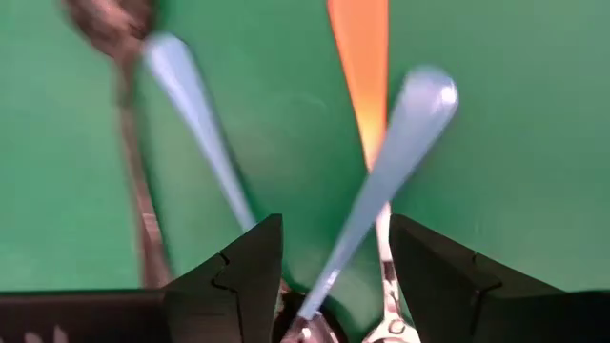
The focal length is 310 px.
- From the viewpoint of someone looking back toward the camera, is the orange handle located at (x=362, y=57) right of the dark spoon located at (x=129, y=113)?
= no
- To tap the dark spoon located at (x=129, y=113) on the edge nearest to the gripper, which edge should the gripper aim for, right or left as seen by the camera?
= right
